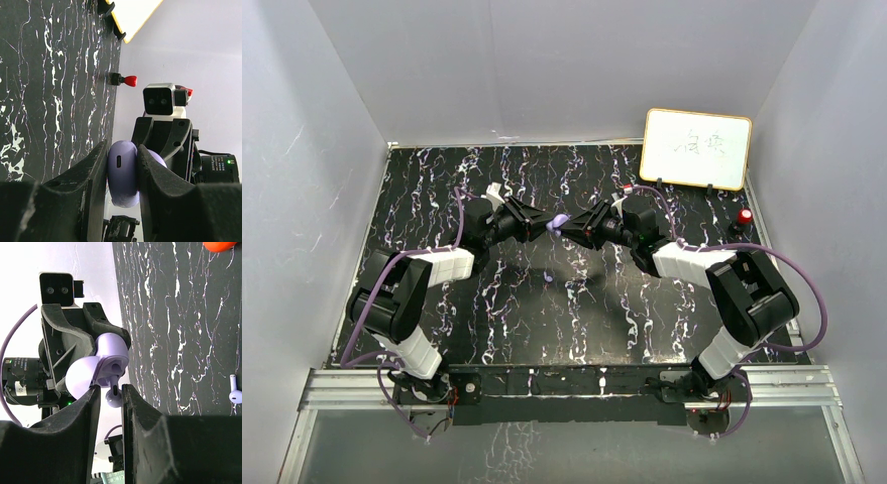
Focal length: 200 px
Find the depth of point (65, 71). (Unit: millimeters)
approximately 341 mm
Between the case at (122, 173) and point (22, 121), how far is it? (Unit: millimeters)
approximately 181 mm
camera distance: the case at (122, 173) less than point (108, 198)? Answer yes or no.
yes
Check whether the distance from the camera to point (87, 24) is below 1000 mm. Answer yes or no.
yes
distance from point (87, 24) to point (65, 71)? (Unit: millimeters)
approximately 131 mm
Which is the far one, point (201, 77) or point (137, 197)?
point (201, 77)
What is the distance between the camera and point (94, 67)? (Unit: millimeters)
approximately 470 mm
